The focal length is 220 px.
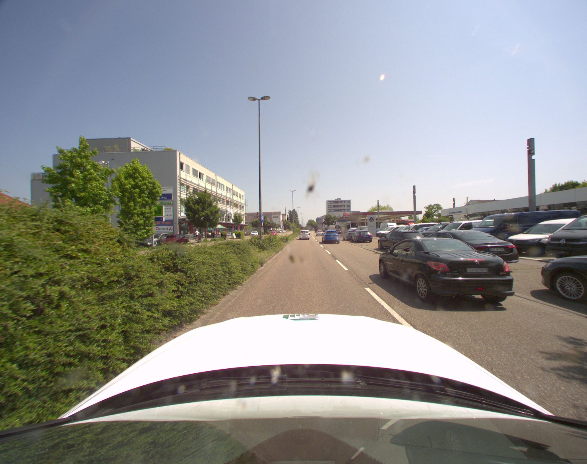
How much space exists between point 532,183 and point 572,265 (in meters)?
15.7

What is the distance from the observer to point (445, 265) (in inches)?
164

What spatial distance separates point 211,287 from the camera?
14.1 feet

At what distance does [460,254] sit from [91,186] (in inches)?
744

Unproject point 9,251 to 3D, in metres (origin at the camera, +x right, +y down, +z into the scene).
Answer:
(-1.97, 0.14, 1.50)

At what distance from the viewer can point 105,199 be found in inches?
581

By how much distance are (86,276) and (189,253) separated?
1711 mm

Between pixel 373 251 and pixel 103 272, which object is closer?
pixel 103 272

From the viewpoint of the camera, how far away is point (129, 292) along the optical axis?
7.95 ft

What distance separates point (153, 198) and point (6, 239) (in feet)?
69.5

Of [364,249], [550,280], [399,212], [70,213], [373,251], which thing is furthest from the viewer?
[399,212]

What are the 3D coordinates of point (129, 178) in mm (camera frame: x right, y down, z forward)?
(-13705, -4172, 17900)

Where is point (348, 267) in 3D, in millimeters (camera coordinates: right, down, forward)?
(2147, 1544, 9267)

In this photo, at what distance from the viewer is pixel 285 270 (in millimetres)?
8605

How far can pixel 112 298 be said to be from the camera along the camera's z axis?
2.27 meters

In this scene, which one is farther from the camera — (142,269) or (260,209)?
(260,209)

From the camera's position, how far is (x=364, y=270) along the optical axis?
853 cm

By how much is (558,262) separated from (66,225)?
861cm

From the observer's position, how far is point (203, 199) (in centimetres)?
3065

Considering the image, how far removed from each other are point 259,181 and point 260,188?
49 centimetres

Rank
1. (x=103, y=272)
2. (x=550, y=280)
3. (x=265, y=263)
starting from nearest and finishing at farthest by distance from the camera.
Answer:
(x=103, y=272) < (x=550, y=280) < (x=265, y=263)

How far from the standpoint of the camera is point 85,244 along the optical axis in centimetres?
221

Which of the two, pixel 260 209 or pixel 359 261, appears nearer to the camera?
pixel 359 261
